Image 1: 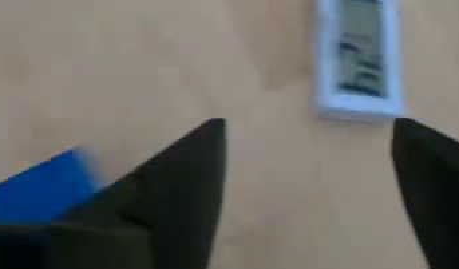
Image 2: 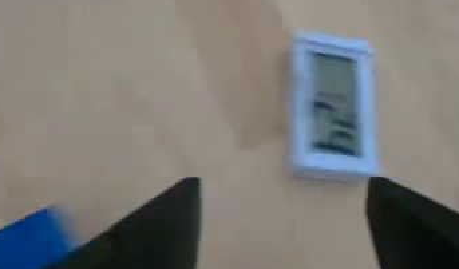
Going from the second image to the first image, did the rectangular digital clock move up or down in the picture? up
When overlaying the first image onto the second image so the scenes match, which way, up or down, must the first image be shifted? down
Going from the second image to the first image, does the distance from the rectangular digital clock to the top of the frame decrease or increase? decrease
